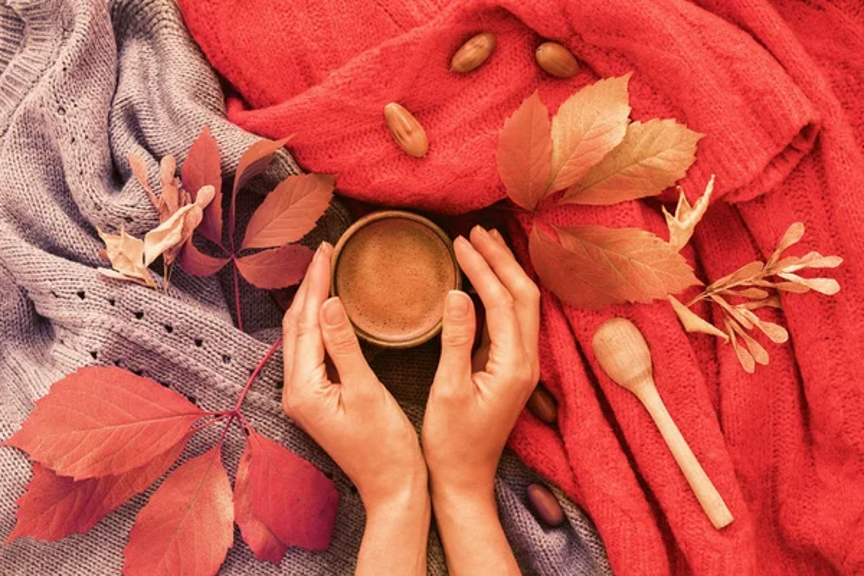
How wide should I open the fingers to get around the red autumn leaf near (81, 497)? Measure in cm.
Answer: Around 4.8 cm.
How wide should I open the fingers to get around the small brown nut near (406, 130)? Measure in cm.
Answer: Around 1.8 cm.
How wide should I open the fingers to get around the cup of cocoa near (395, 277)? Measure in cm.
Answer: Around 8.3 cm.
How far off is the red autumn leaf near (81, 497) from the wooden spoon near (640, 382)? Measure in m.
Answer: Around 0.327 m.
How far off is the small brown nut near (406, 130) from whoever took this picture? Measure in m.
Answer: Around 0.637 m.
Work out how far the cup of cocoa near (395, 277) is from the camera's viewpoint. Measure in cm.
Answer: Around 64.0 cm.
